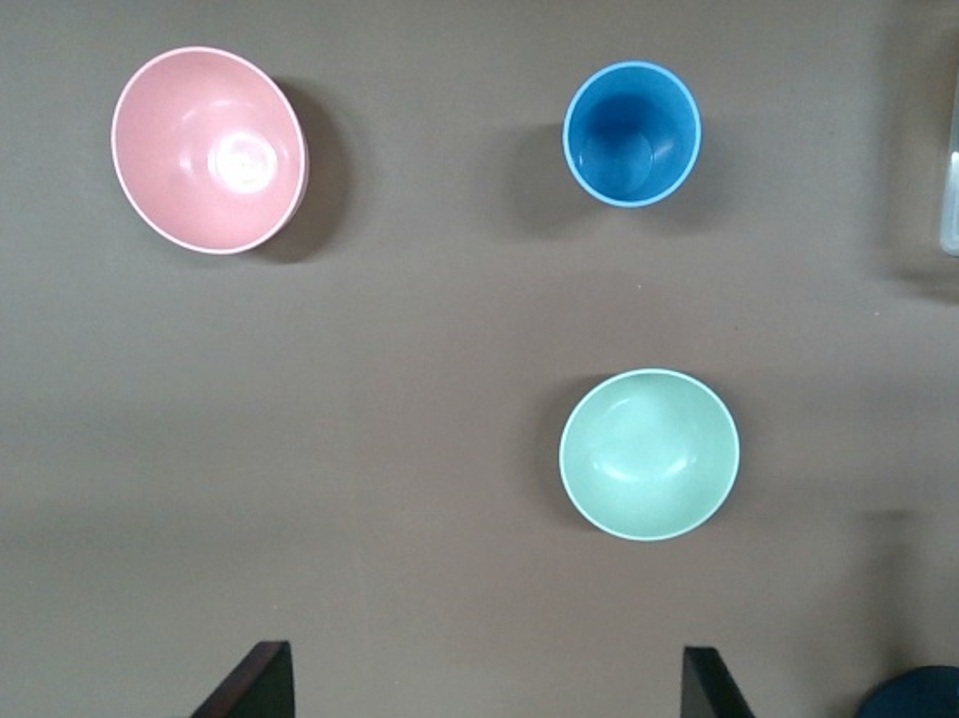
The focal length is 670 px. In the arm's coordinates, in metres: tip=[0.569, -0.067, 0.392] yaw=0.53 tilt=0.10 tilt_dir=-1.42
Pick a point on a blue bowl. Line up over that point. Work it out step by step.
Blue bowl: pixel (630, 121)
Where the gripper would land: (536, 391)
Offset right in the image ≈ 0.072 m
Offset up in the image ≈ 0.202 m
Image right, in the arm's axes = (cos(yaw), sin(yaw)) = (cos(0.53), sin(0.53)) = (0.863, 0.506)
Image up, in the arm's axes = (-sin(yaw), cos(yaw)) = (-0.506, 0.863)
Move = offset right · image right + offset up · image up = 0.072 · (0.863, 0.506) + 0.202 · (-0.506, 0.863) = (-0.040, 0.211) m
Goal = tip + move = (0.569, -0.067) + (-0.040, 0.211) = (0.529, 0.144) m
Length of the move = √((-0.040)² + 0.211²) = 0.215 m
Lined up before moving (within 0.02 m)? 0.215 ≥ 0.02, so no
